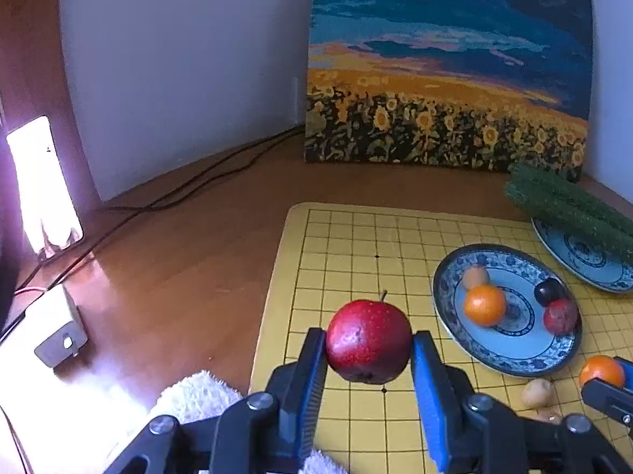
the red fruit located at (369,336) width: 1.2 inches
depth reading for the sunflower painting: 15.7 inches
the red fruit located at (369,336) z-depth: 4.1 inches
